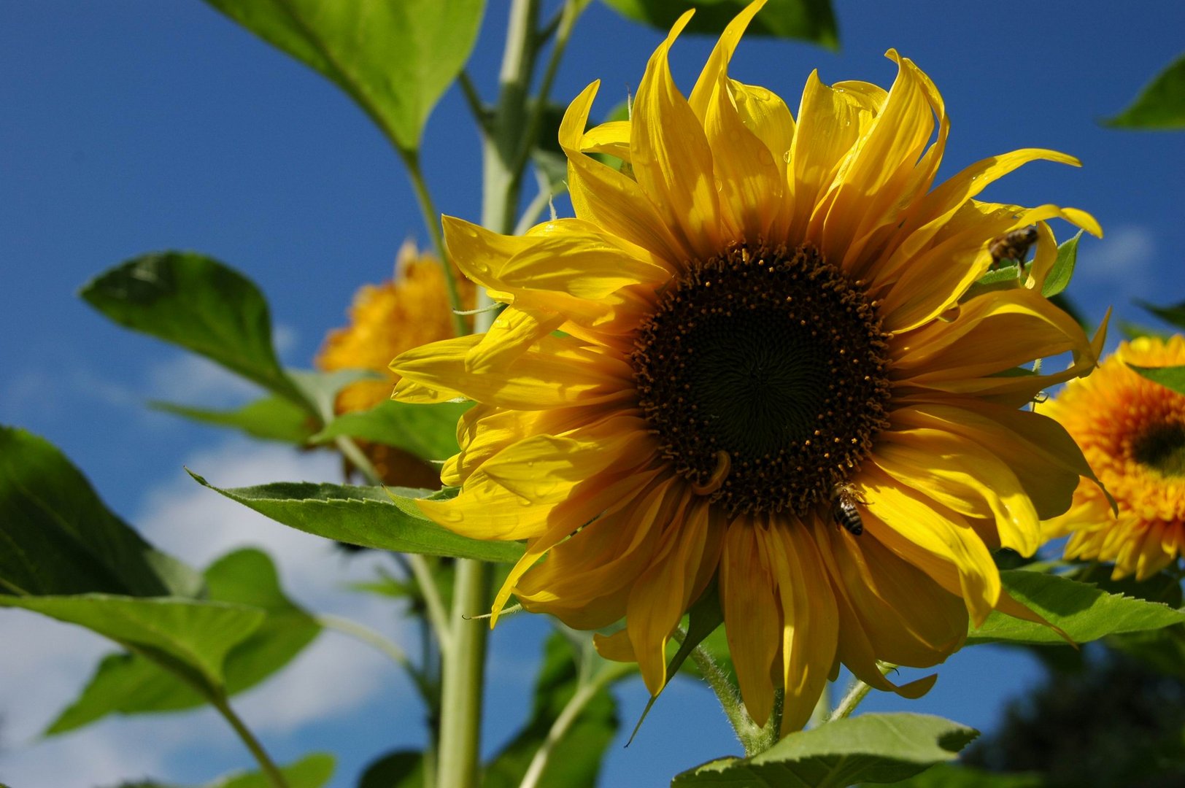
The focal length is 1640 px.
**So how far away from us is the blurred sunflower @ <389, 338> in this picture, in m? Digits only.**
0.819

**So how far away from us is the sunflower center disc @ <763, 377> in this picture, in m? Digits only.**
0.461

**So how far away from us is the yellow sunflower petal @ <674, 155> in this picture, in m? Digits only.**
0.427

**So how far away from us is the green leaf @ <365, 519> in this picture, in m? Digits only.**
0.406

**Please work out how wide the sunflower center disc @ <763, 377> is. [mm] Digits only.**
68

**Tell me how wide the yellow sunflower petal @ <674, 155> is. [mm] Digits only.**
20

